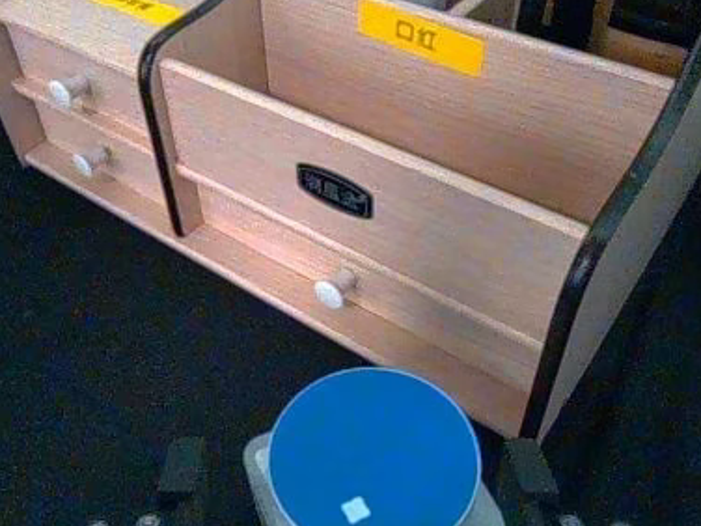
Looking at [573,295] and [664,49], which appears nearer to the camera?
[573,295]

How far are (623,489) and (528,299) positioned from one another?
73 millimetres

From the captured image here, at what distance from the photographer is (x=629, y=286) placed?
0.920 feet

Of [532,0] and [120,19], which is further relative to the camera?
[120,19]

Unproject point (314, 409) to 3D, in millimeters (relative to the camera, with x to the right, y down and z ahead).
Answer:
(-10, 38, 196)

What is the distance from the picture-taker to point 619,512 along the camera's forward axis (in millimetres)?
233

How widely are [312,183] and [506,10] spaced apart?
11.1cm

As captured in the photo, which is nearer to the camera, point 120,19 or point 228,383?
point 228,383

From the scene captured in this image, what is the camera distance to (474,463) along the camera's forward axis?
184 mm

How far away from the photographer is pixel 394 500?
0.178m

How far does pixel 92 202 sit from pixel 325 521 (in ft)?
0.717

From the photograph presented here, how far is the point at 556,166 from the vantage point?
0.252m

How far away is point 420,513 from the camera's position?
6.92 inches

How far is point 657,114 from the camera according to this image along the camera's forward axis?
21.9 cm

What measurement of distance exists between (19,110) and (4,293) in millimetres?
95

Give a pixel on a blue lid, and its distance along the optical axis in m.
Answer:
(370, 470), 0.184 m

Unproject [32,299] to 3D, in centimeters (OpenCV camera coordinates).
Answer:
(-13.1, 1.5, 29.7)

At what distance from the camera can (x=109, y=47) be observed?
0.277 m
